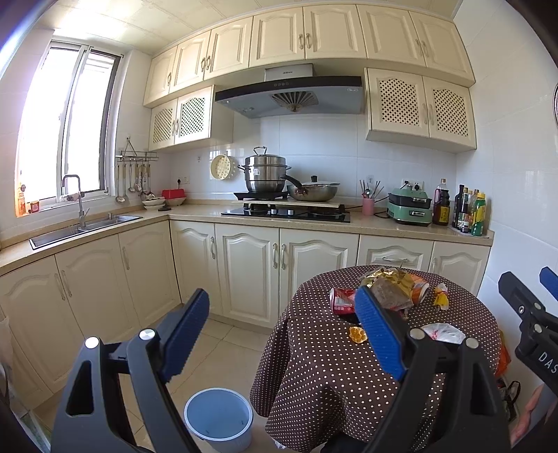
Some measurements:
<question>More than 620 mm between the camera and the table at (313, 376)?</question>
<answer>No</answer>
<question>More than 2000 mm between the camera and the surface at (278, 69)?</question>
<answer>No</answer>
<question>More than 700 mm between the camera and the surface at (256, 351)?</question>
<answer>Yes</answer>
